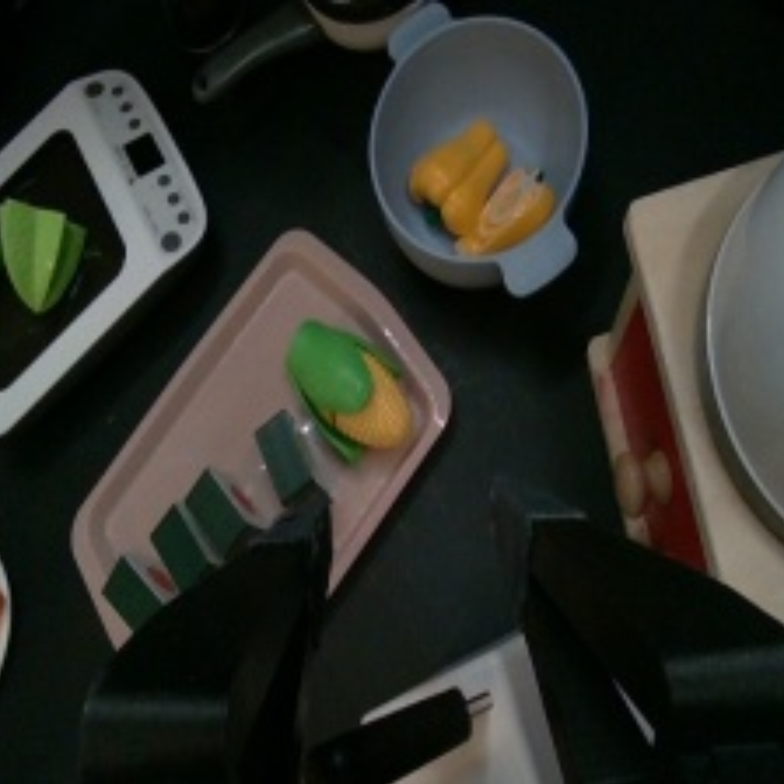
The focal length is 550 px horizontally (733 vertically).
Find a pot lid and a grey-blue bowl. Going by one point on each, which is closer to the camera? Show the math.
Pot lid: at (768, 309), depth ≈ 16.7 cm
Grey-blue bowl: at (449, 71), depth ≈ 32.6 cm
Depths: 16.7 < 32.6
Closer: pot lid
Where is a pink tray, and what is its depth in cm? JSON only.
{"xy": [232, 379], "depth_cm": 35.3}
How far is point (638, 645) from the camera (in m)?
0.078
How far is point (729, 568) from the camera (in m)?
0.184
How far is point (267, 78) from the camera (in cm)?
40.5
